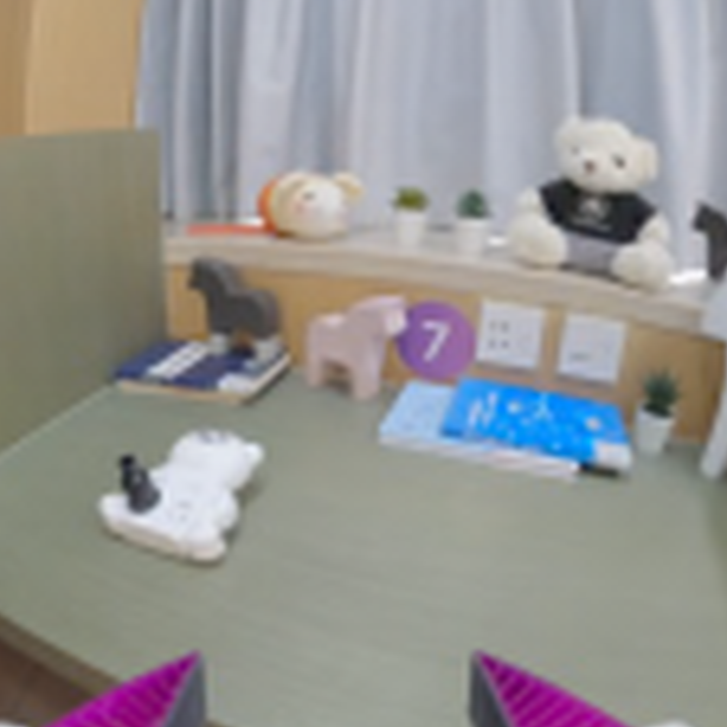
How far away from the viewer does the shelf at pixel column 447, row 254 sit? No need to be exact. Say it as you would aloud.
Eighty-two centimetres.
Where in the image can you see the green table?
column 382, row 627
